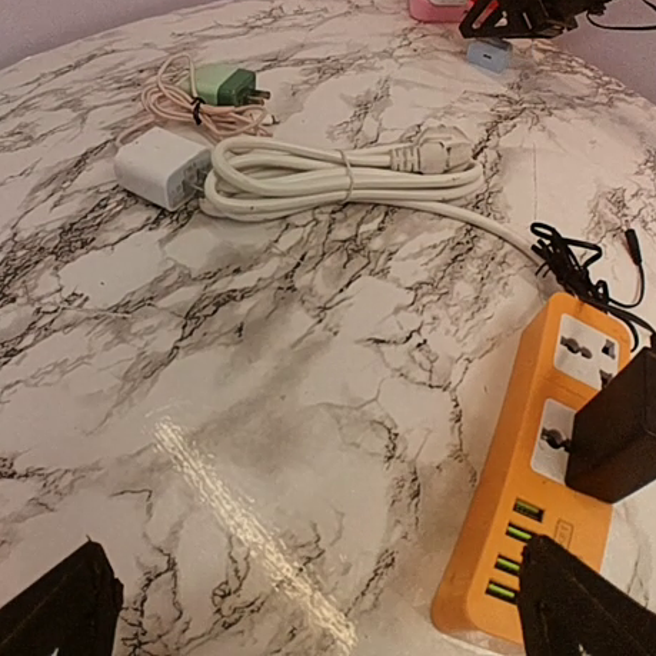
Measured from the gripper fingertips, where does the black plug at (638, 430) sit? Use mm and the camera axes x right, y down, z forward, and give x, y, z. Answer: (99, -20, 30)
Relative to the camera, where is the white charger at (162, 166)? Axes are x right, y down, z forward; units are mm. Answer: (-81, -85, 246)
